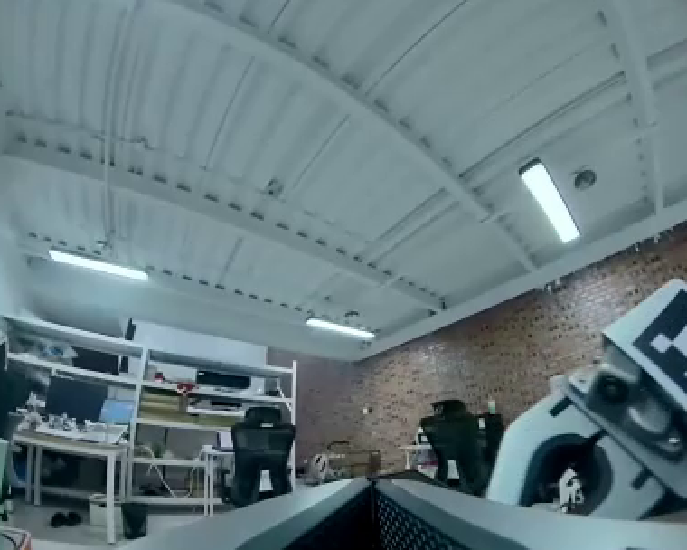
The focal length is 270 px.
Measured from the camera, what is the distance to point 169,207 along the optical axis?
2352 mm

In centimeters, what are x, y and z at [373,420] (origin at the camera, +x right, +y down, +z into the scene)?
(50.7, 262.1, 443.3)

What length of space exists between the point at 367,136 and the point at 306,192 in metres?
0.76

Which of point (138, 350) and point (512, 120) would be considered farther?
point (138, 350)

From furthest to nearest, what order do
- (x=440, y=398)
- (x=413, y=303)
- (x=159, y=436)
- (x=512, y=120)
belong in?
(x=413, y=303) > (x=440, y=398) > (x=159, y=436) > (x=512, y=120)

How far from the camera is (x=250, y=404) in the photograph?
10.691 ft

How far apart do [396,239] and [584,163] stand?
6.710ft

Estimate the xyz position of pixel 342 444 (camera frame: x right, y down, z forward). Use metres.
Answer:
(-0.083, 3.247, 4.616)

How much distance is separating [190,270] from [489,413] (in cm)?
419.6

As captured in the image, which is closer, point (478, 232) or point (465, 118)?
point (465, 118)

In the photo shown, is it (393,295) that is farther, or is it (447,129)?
(393,295)

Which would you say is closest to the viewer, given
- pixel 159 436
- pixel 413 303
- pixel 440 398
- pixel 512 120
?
pixel 512 120

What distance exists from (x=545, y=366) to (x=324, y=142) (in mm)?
3221

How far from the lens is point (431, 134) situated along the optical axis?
81.07 inches

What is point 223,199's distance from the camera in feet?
8.44

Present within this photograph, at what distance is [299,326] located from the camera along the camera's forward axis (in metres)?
4.75

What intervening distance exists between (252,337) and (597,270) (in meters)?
4.95

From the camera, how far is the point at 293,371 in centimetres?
368.5

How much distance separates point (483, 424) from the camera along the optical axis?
2.60 metres

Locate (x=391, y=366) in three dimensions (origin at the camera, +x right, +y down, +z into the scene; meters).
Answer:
(0.840, 1.604, 4.579)

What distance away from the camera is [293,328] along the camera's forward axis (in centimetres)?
470.8

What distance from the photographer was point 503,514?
0.05 meters

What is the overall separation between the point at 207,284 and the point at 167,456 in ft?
7.42
